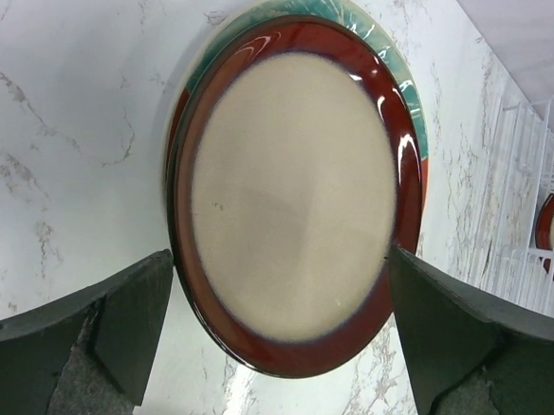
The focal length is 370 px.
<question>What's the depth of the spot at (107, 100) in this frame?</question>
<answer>178 mm.</answer>
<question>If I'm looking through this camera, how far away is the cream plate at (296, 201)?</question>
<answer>225 mm.</answer>
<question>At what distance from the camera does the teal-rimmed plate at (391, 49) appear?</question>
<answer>258 mm.</answer>
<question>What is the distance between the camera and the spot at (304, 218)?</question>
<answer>230 mm.</answer>
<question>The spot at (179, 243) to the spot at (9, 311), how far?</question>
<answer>83 mm.</answer>
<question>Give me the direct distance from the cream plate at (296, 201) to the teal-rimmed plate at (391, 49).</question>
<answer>130 mm.</answer>
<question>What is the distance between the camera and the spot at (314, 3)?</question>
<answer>213 mm.</answer>
